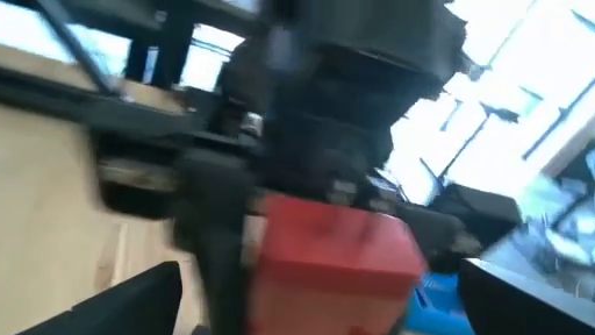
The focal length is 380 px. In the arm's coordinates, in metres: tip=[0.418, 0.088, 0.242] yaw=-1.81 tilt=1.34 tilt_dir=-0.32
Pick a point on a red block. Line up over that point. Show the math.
Red block: at (330, 290)
Where the gripper would land: (328, 273)
Gap right in the picture ≈ 0.000 m
Gap up in the picture ≈ -0.005 m
Picture right, in the arm's axes = (cos(yaw), sin(yaw)) = (cos(-1.81), sin(-1.81)) = (-0.237, -0.972)
Picture up, in the arm's axes = (-sin(yaw), cos(yaw)) = (0.972, -0.237)
Move = gap right × picture right + gap up × picture up = 0.000 × (-0.237, -0.972) + (-0.005) × (0.972, -0.237) = (-0.005, 0.001) m
Target = tip + move = (0.418, 0.088) + (-0.005, 0.001) = (0.413, 0.089) m
Length of the move = √((-0.005)² + 0.001²) = 0.005 m
Lined up before the move (within 0.02 m)? 0.005 < 0.02, so yes
